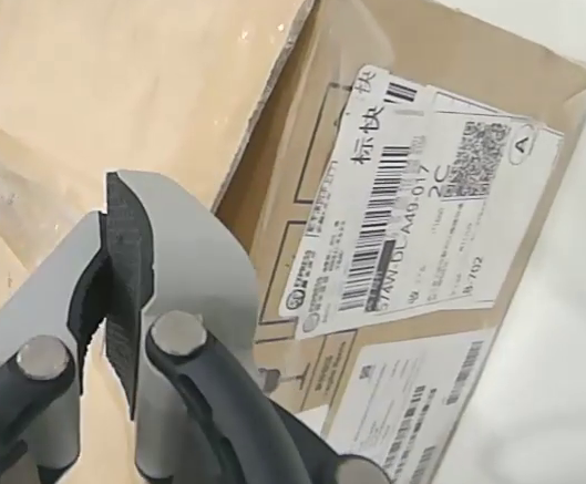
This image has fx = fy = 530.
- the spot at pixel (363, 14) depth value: 0.138 m
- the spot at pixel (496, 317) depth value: 0.268 m
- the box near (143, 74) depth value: 0.178 m
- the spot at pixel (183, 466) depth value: 0.089 m
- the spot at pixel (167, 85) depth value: 0.167 m
